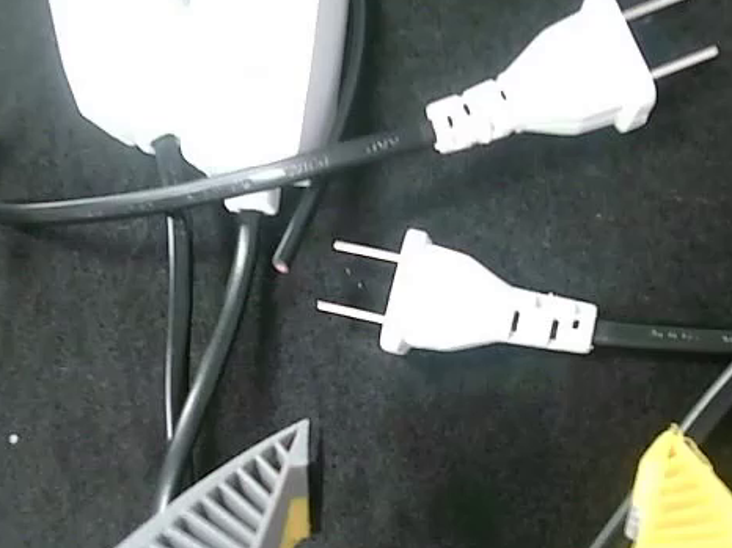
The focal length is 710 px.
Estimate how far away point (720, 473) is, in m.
0.127
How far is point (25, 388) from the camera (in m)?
0.179
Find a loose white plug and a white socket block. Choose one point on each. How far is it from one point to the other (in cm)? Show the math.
Loose white plug: pixel (473, 300), depth ~ 13.7 cm
White socket block: pixel (197, 44), depth ~ 15.2 cm
Offset in the image plane ~ 7.9 cm
Depth offset = 15.2 - 13.7 = 1.5 cm
Total distance = sqrt(offset in the image plane**2 + depth offset**2) = sqrt(7.9**2 + 1.5**2) = 8.0 cm
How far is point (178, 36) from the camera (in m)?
0.158
